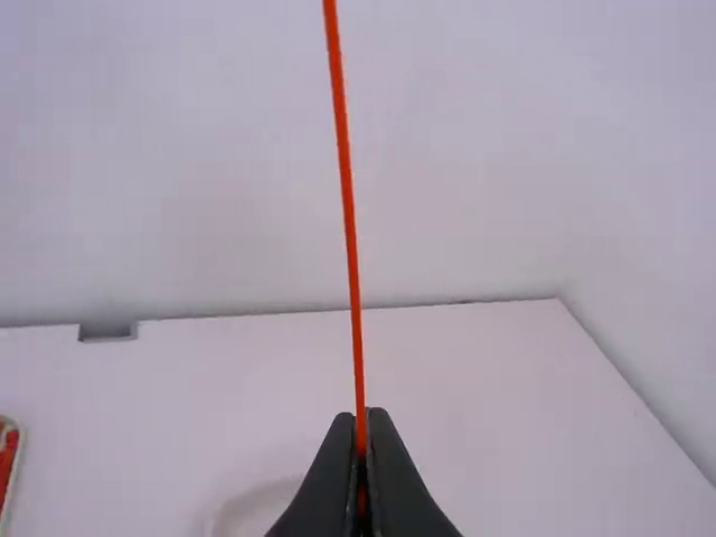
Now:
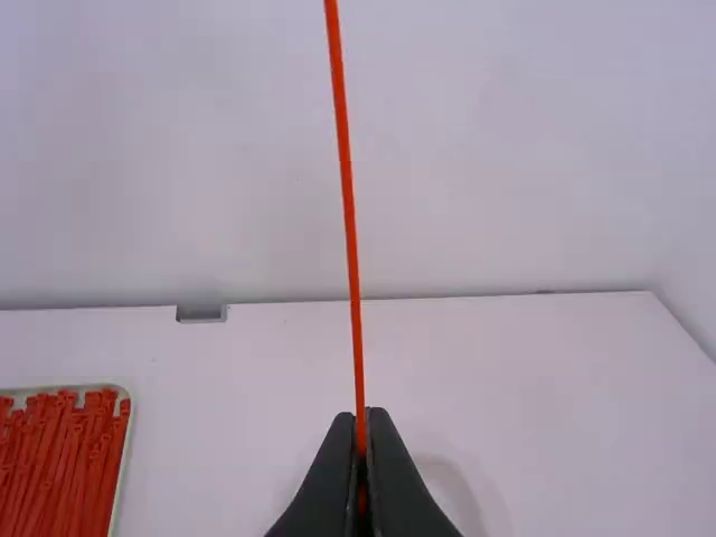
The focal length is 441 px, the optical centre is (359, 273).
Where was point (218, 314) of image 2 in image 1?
[127, 332]
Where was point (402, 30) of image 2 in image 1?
[318, 42]
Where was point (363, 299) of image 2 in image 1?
[288, 312]
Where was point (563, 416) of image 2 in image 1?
[482, 422]
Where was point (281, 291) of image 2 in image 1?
[199, 306]
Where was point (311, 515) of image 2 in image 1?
on the gripper
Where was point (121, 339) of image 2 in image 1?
[10, 363]
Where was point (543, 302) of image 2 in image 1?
[463, 312]
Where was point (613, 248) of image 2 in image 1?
[526, 259]
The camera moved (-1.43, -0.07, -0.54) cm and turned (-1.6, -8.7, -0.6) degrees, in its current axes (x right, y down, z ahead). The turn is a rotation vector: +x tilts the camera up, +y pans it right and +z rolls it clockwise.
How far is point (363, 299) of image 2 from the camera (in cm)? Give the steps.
Match in image 1: (288, 312)
Lens distortion: small
Corrected for the turn = (288, 312) rotated by (1.6, 8.7, 0.6) degrees = (355, 299)
Disparity in x = 355 − 363 = -8 px, too small to triangulate
Depth by eye ≈ 69.6 cm
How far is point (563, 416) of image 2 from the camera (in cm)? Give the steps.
Match in image 1: (482, 422)
Lens distortion: small
Corrected for the turn = (482, 422) rotated by (1.6, 8.7, 0.6) degrees = (555, 418)
Disparity in x = 555 − 563 = -8 px, too small to triangulate
Depth by eye ≈ 58.5 cm
